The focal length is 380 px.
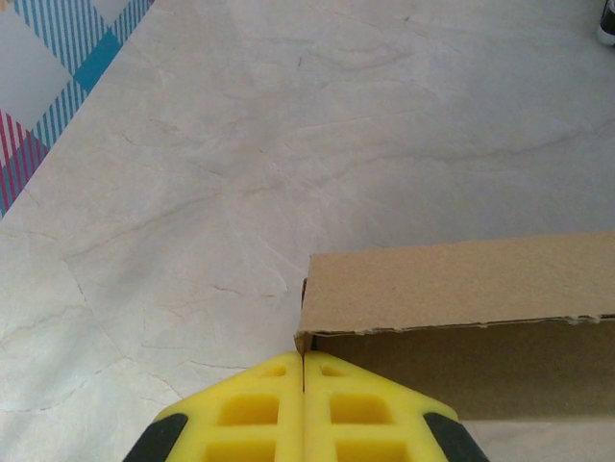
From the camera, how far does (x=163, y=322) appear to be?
0.884 feet

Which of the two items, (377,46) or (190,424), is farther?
(377,46)

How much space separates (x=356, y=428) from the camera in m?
0.06

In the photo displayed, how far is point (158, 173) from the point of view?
33.5cm

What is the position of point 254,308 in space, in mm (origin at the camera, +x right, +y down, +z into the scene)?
(-33, 53, 262)

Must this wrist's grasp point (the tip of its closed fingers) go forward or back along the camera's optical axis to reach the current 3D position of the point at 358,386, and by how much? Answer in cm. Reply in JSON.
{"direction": "back", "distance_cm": 2.0}

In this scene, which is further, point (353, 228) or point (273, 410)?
point (353, 228)

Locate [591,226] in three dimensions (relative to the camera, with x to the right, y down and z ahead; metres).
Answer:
(0.189, -0.004, 0.244)

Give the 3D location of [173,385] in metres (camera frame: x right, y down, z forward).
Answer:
(-0.085, 0.101, 0.248)

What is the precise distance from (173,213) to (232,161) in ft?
0.22

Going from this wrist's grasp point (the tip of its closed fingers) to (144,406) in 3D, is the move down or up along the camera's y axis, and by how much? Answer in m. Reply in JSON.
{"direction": "down", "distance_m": 0.079}

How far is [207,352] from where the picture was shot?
0.25 metres

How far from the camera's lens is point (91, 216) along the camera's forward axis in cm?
32.7

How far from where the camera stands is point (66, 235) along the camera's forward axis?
32.2 cm

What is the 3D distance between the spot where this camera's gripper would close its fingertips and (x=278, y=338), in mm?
162

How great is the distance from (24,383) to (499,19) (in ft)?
1.62

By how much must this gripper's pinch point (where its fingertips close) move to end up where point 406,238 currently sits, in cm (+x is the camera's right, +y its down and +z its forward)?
(7.3, -3.1, 17.2)

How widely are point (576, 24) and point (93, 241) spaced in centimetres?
45.3

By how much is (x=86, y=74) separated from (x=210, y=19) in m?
0.17

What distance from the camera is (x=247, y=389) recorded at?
0.235 feet

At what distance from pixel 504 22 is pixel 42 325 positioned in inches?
18.44

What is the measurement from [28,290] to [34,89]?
0.787 ft

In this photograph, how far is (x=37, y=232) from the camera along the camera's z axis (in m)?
0.33

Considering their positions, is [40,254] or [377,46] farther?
[377,46]

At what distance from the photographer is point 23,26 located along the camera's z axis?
0.39 m

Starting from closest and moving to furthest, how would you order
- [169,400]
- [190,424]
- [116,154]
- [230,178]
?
1. [190,424]
2. [169,400]
3. [230,178]
4. [116,154]

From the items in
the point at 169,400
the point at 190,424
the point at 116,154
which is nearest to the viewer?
the point at 190,424
